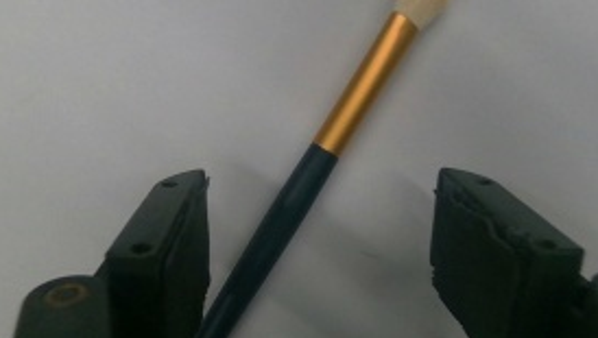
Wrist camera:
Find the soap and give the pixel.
I can't spot any soap.

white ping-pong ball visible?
No

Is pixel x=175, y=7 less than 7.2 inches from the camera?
Yes

